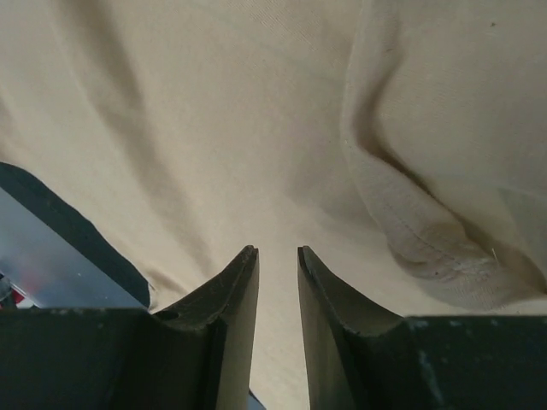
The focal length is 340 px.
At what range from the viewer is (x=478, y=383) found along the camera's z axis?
0.096 feet

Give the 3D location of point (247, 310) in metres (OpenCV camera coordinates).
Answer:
(-0.011, 0.033, 0.111)

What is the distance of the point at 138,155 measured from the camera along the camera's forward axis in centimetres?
21.0

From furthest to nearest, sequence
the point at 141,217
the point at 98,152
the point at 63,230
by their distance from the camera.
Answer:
the point at 63,230, the point at 141,217, the point at 98,152

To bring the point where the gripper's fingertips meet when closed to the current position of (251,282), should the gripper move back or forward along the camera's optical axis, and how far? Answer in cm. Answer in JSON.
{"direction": "back", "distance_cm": 2.4}

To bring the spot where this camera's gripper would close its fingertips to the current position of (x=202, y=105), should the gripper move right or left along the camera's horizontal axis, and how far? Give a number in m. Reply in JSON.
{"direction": "left", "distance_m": 0.036}

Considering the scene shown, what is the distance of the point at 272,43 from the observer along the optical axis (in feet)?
0.412

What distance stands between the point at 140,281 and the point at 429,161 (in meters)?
0.302

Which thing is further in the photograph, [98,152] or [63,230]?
[63,230]

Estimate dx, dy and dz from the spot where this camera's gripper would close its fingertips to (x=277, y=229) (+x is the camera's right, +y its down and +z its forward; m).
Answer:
(0.000, -0.007, 0.043)

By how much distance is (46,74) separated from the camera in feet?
0.666

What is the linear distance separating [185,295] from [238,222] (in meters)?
0.136

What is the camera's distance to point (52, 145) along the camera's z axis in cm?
25.4

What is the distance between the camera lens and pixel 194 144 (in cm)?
18.0

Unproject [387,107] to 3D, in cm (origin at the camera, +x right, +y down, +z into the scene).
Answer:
(3.6, -3.4, 11.1)

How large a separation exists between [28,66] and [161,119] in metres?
0.104

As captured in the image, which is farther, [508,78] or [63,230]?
[63,230]

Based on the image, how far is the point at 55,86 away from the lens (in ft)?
0.677

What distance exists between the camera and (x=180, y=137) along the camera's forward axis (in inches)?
7.15

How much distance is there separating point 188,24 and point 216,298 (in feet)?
0.372

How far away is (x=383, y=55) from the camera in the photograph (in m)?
0.103

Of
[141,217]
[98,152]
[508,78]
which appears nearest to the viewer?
[508,78]

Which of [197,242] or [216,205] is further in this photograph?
[197,242]

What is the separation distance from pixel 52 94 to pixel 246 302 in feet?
0.658

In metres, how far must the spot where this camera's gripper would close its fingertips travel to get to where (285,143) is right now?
0.048

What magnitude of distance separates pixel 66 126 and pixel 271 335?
0.715 ft

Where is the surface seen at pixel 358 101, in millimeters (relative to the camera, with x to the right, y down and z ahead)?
(25, -35, 107)
